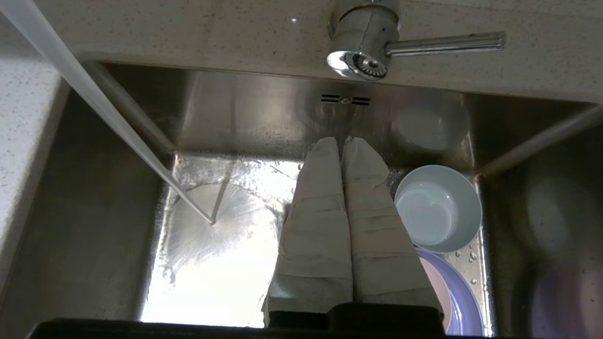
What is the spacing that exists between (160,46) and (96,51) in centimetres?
5.8

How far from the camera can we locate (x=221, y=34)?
0.30 m

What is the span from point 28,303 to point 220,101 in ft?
0.79

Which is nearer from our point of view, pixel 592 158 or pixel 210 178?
pixel 592 158

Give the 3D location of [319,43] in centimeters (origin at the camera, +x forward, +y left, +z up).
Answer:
(29.7, -1.7, 11.9)

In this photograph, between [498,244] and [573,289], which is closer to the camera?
[573,289]

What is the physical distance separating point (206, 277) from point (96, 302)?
0.448 ft

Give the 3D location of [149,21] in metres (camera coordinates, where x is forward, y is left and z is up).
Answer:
(0.300, 0.144, 0.140)

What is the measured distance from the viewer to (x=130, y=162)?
1.280 ft

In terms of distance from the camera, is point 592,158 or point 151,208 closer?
point 592,158

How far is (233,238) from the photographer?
1.496ft

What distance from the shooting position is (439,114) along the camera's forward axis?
0.34 metres

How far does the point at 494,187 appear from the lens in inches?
17.96

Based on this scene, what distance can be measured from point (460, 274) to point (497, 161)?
0.17 metres

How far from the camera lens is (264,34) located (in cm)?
29.9

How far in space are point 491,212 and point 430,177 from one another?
105mm

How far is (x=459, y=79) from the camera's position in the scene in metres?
0.29

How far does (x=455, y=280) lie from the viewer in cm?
41.4

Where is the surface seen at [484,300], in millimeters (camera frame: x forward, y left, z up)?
(435, -257, -185)

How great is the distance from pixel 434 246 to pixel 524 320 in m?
0.13

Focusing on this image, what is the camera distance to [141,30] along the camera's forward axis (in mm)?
297
